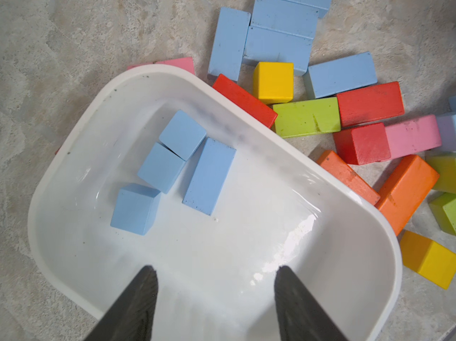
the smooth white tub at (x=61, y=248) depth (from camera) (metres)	0.172
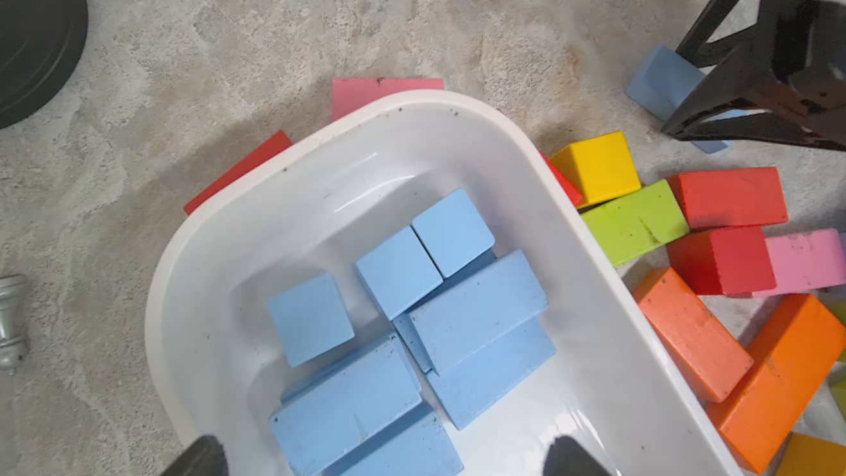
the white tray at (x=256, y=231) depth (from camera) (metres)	0.188
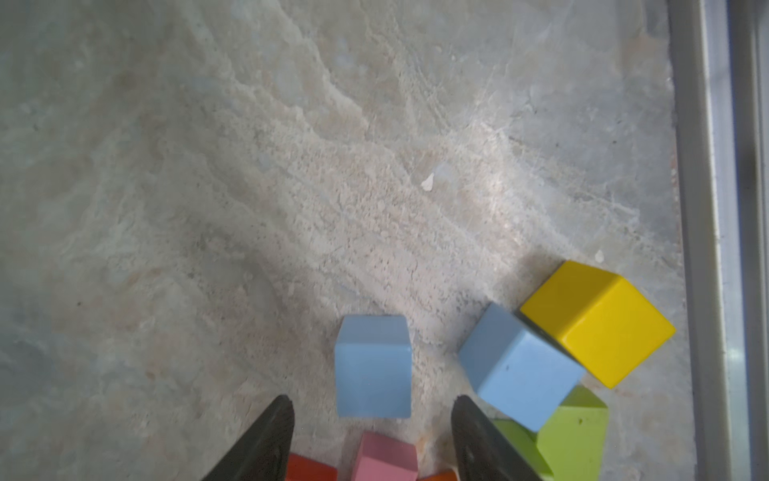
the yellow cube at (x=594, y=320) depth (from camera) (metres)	0.095
